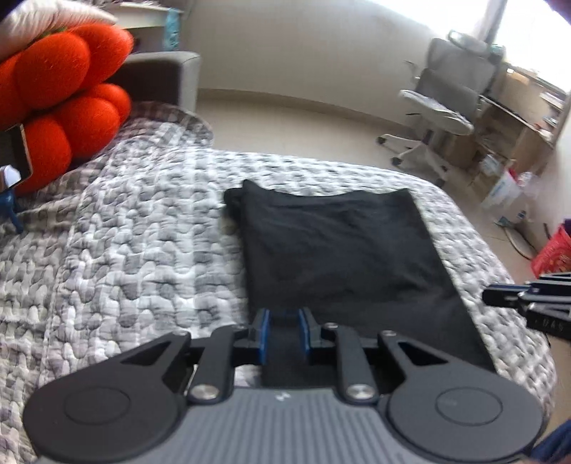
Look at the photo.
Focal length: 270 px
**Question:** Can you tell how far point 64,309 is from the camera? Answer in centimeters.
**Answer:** 18.1 cm.

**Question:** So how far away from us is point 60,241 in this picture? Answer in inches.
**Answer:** 9.4 in.

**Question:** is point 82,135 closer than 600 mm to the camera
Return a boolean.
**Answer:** True

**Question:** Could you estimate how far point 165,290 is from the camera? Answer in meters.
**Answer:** 0.216 m.

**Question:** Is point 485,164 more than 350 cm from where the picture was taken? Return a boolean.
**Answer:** False

